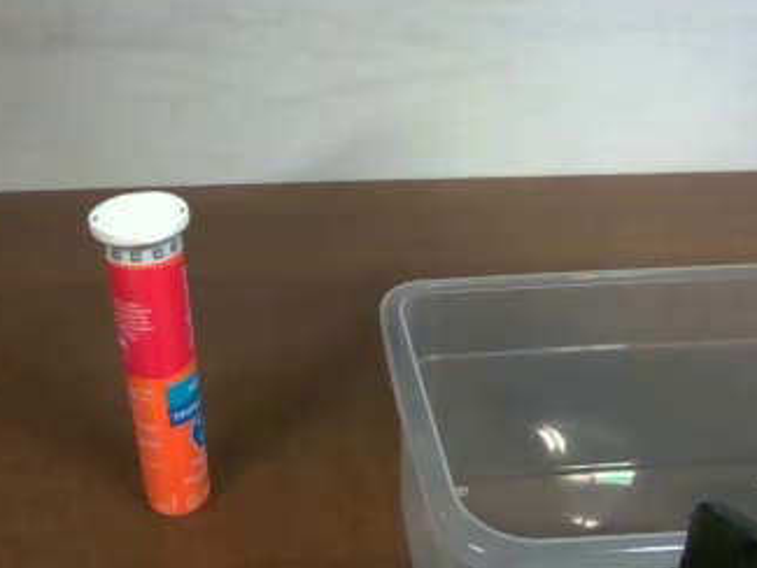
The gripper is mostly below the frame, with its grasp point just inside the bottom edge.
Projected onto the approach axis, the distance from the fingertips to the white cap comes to 17.4 centimeters.
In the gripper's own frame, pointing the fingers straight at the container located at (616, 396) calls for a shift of 12.6 centimeters right and 11.4 centimeters down.
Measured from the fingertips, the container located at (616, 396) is 26.1 centimeters away.
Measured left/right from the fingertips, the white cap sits 6.4 centimeters left.
